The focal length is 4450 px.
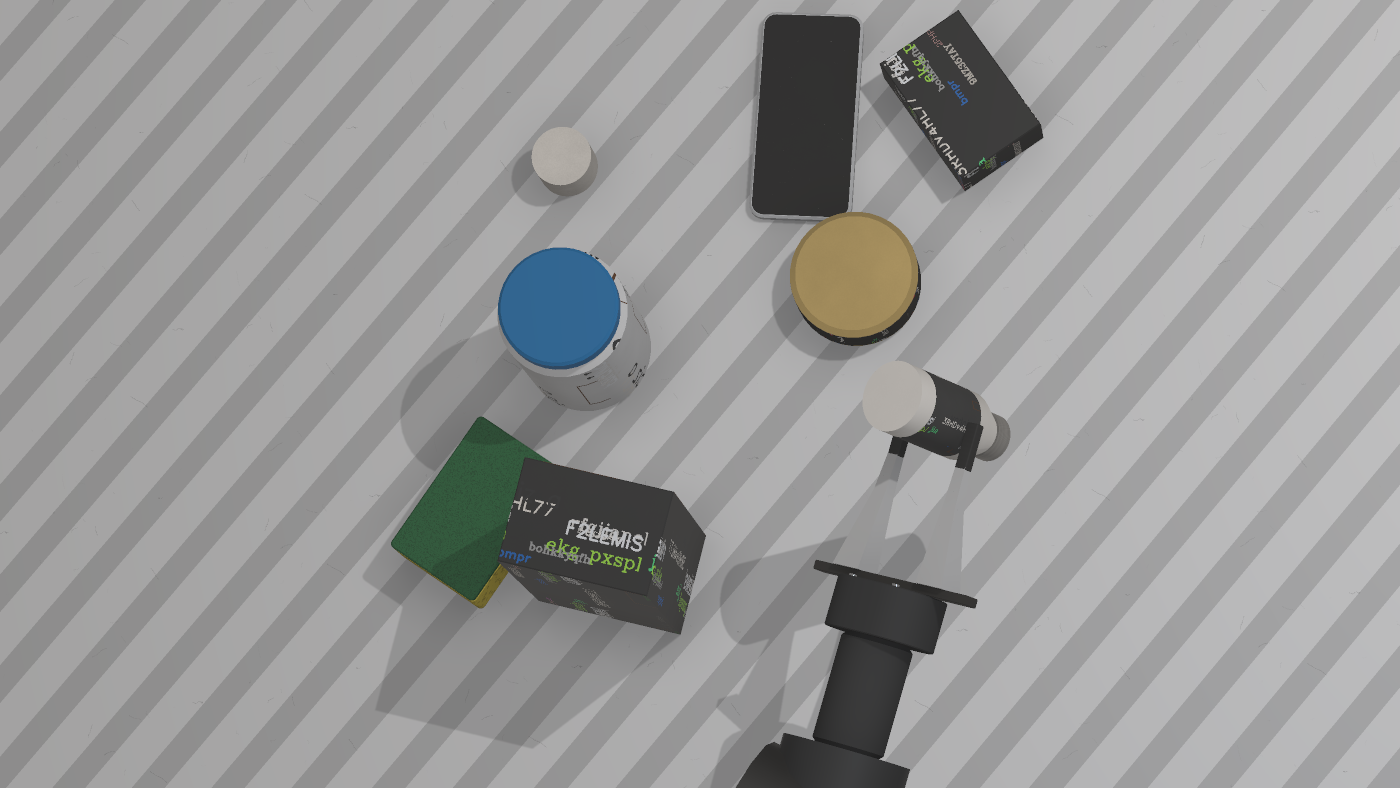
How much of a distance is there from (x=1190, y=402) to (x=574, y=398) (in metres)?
0.404

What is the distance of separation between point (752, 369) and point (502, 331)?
0.191 m

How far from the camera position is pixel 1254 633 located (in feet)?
9.455

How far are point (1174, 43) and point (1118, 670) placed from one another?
16.64 inches

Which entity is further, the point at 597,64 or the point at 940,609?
the point at 597,64

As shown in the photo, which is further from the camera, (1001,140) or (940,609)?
(1001,140)

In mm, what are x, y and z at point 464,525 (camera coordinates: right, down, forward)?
(-154, 86, 2918)

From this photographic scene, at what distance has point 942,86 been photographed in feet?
9.648

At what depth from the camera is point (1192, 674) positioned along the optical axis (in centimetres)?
288.2

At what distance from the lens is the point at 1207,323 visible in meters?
2.926

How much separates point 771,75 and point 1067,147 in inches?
8.05

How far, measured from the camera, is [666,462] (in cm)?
295.2

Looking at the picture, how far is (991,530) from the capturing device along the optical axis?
2.916m

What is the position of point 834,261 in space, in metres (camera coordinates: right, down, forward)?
(0.089, -0.087, 2.929)

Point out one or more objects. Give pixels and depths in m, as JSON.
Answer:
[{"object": "phone", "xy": [806, 116], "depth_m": 2.979}, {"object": "sponge", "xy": [467, 513], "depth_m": 2.920}]

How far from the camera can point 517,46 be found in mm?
3022

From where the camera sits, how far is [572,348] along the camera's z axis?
2.832m

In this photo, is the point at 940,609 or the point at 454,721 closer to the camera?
the point at 940,609
